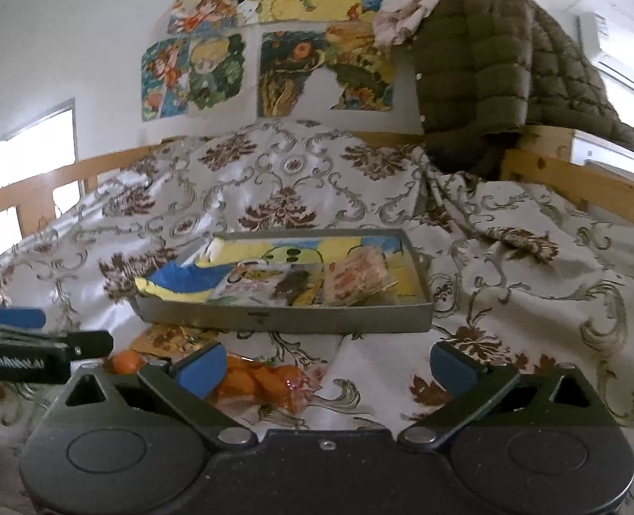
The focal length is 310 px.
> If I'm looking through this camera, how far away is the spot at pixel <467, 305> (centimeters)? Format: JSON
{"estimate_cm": 34.1}
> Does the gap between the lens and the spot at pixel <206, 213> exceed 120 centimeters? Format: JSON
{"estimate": false}
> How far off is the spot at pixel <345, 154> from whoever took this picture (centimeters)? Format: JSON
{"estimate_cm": 78.0}
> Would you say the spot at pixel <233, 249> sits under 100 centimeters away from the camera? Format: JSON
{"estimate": true}
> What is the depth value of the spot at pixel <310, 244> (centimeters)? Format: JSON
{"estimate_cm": 54.6}
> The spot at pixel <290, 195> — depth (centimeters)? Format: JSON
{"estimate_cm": 70.4}
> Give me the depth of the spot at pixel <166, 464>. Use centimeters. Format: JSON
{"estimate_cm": 4.3}
